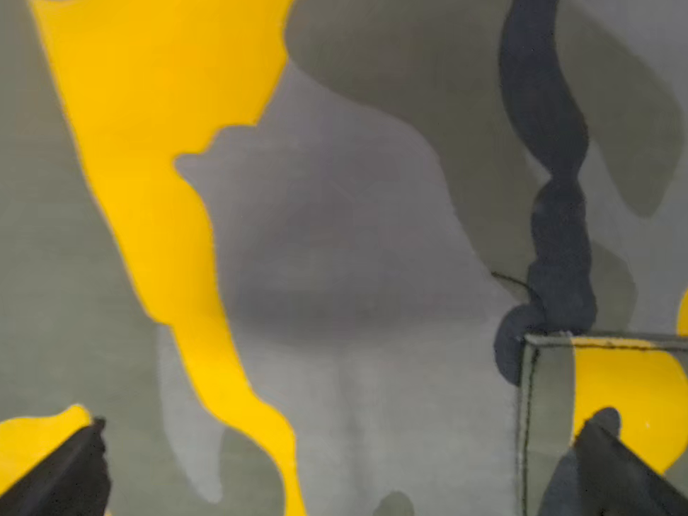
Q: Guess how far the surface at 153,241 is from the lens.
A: 16.8 cm.
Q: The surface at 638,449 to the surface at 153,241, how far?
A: 17.2 cm.
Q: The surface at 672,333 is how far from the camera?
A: 15.4 cm.
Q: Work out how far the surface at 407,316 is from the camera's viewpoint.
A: 16.3 cm.
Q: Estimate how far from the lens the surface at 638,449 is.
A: 16.3 cm.
